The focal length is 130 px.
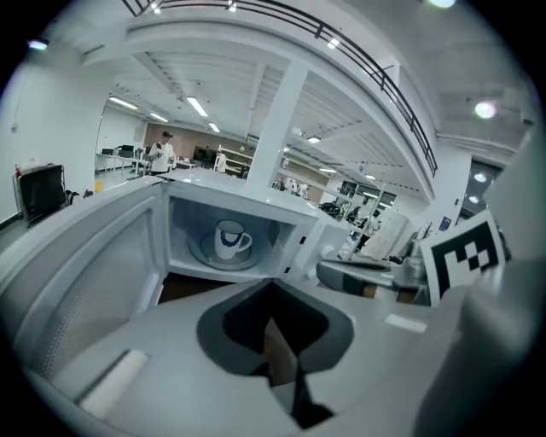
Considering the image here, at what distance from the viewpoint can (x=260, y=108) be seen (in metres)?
2.53

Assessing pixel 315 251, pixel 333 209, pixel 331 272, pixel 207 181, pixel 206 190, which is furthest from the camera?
pixel 333 209

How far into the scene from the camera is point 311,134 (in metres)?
3.09

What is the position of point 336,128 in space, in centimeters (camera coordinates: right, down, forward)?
(140.2, -196.3, 227.8)

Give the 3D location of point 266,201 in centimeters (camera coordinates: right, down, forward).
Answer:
(-1.0, -3.5, 25.7)

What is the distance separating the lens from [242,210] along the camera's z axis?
24.7 cm

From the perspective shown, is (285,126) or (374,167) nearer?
(285,126)

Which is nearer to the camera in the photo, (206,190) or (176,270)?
(206,190)

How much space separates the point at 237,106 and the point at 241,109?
181mm

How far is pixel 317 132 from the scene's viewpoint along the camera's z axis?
2.85 m

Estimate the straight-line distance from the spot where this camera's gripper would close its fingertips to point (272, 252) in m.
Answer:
0.27

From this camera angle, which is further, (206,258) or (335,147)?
(335,147)

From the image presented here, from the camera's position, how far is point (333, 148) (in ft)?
11.26

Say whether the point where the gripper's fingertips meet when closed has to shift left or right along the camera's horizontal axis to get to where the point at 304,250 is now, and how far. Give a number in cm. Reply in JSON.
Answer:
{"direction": "right", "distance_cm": 7.2}

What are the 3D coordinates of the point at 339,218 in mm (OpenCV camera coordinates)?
(1010, -3, 1776)

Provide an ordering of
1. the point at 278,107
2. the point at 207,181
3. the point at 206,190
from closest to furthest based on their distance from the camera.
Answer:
the point at 206,190
the point at 207,181
the point at 278,107

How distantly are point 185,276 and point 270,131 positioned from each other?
4.189 feet

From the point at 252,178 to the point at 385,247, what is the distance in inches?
196.02

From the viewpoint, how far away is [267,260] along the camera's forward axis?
0.38 metres

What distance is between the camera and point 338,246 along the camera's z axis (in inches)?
11.91

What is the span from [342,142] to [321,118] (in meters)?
1.08

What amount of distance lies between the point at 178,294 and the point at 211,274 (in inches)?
3.50

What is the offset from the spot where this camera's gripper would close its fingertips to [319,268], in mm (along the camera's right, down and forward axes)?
(55, 12, 49)

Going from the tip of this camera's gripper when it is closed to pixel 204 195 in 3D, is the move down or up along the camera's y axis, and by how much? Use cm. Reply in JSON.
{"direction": "up", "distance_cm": 9.6}

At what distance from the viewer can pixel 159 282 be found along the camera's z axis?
0.21 metres

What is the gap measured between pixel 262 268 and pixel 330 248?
19.6 cm

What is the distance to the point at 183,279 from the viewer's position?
0.873 ft
